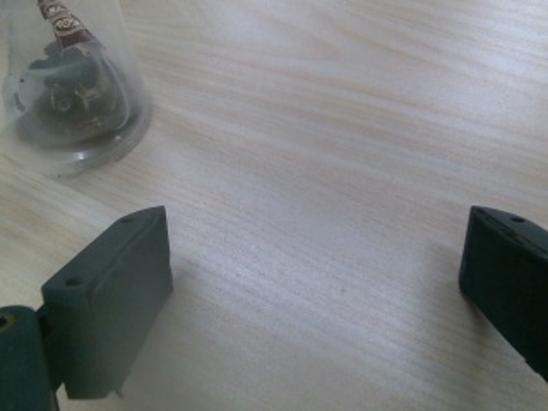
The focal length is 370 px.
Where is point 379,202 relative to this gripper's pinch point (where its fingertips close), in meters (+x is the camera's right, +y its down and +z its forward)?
(0.023, -0.007, 0.007)

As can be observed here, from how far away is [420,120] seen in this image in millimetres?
135

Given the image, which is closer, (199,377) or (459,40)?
(199,377)

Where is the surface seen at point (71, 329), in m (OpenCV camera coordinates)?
(-0.034, 0.021, 0.062)

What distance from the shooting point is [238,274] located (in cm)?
10.9

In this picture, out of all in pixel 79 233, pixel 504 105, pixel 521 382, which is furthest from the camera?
pixel 504 105

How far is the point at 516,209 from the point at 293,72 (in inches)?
3.69

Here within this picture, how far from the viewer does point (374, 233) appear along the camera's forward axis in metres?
0.114

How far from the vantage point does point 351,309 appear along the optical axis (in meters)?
0.104

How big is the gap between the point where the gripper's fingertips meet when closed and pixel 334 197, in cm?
1.5

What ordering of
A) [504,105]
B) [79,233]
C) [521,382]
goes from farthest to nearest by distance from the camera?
1. [504,105]
2. [79,233]
3. [521,382]

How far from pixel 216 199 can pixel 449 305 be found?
0.077 meters

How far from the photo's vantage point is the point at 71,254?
0.114 m

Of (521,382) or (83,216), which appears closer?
(521,382)

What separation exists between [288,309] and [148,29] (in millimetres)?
135

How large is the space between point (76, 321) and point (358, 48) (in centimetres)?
14.2

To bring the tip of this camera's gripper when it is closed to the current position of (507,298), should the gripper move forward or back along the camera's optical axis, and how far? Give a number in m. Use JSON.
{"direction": "back", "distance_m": 0.037}

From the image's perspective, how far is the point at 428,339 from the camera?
9.9cm

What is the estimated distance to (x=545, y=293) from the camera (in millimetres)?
65

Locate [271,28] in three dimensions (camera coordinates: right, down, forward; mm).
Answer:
(-1, -77, 162)

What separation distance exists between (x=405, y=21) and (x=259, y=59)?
0.067 m

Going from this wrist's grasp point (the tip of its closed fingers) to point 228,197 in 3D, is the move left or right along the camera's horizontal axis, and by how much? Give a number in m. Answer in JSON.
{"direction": "left", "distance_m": 0.026}

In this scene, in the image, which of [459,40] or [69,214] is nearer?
[69,214]

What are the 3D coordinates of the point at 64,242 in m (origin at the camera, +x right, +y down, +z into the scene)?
(-0.065, 0.011, 0.116)

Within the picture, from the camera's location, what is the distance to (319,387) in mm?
95

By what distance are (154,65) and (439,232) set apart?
0.125 meters

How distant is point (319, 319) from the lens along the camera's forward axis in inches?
4.04
